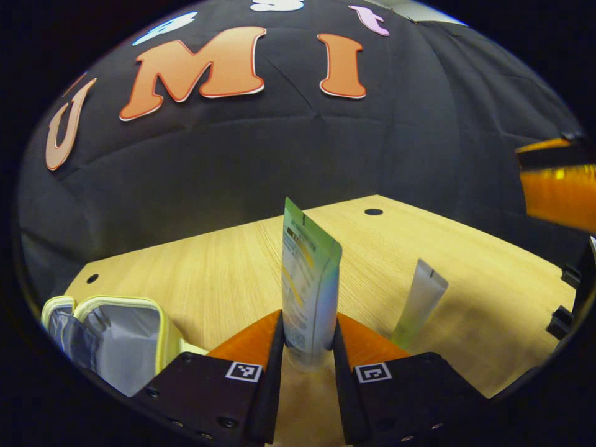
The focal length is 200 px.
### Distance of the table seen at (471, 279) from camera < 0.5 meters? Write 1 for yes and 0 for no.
1

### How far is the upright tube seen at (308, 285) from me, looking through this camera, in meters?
about 0.090 meters

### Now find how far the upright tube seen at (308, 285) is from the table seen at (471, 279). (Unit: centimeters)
about 33.4 centimeters

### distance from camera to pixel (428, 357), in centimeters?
about 5.5 centimeters

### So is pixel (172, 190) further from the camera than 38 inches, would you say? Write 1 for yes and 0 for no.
0

